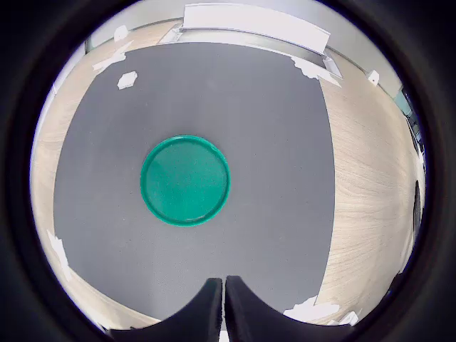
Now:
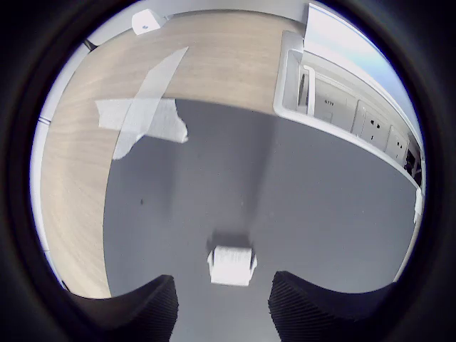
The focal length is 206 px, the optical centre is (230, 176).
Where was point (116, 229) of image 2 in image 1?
[88, 95]
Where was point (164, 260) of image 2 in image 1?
[103, 93]
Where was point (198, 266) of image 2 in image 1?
[114, 89]
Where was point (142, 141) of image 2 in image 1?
[111, 65]
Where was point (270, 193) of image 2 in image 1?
[147, 60]
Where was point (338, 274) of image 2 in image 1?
[181, 79]
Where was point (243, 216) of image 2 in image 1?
[136, 68]
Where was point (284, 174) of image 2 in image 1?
[153, 55]
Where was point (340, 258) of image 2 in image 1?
[180, 72]
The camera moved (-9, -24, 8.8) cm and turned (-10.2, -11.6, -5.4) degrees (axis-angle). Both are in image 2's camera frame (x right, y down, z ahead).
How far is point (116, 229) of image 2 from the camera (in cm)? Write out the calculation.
Same point in image 1: (88, 95)
Lens distortion: too large to triangulate
Estimated depth ≈ 13.1 cm
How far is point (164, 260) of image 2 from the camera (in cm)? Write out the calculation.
Same point in image 1: (103, 93)
Lens distortion: too large to triangulate
Estimated depth ≈ 12.5 cm
